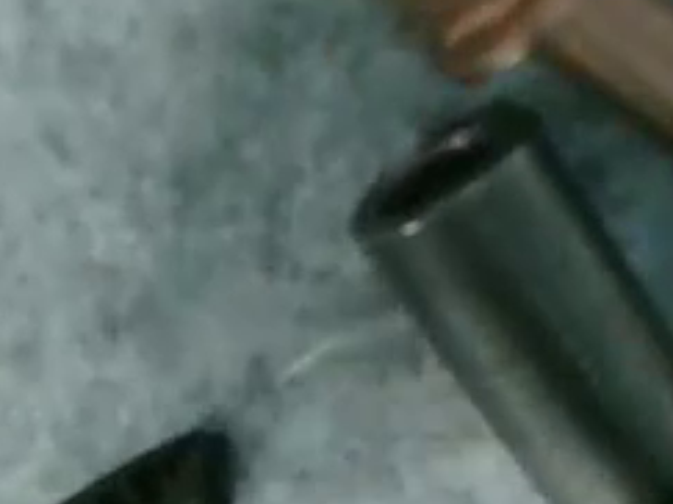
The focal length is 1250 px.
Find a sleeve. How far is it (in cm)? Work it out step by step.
Pixel: (544, 314)
Edges: (459, 380), (631, 274)
Size in pixels = √((631 − 459)² + (380 − 274)²) = 202 px
Actual size ≈ 1.8 cm
Depth = focal length × actual size ÷ size in pixels = 1250 × 1.8 ÷ 202 = 11.1 cm
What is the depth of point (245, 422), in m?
0.12
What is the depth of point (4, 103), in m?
0.11
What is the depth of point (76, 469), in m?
0.12
